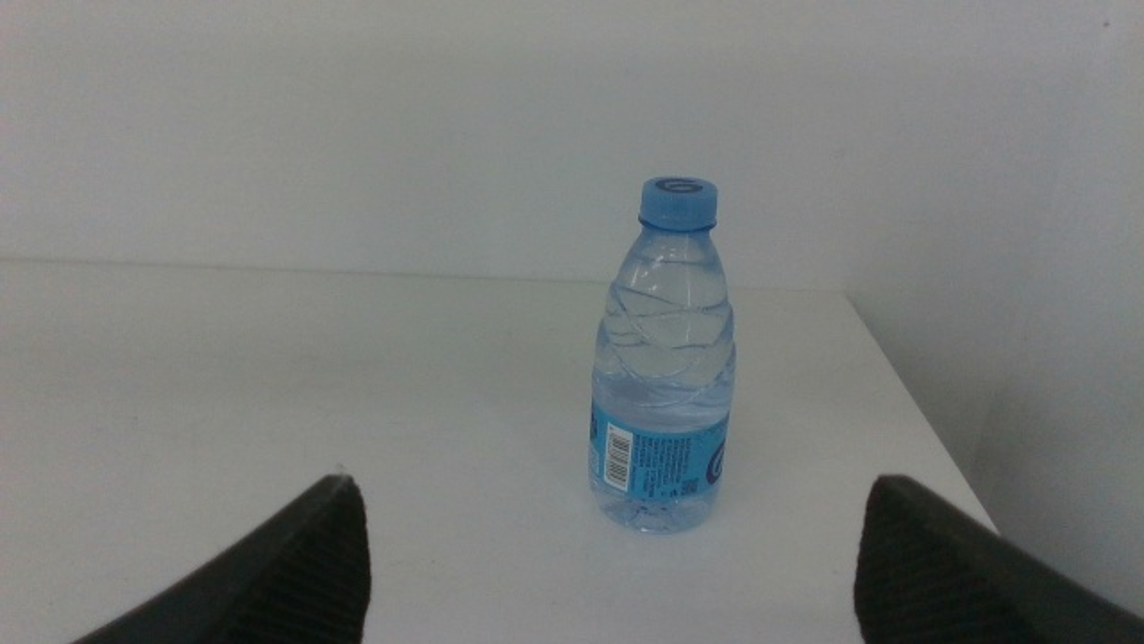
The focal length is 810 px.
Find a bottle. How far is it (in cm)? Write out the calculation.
Position in the image: (665, 365)
Edge pixels: (656, 532), (672, 178)
Size in the image = √((672 - 656)² + (532 - 178)²) = 354 px
True size ≈ 16.4 cm
Distance from the camera = focal length × true size / size in the image = 810 × 16.4 / 354 = 37.5 cm
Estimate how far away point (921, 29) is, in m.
0.549
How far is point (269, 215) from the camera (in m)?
0.625
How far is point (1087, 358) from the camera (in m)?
0.536
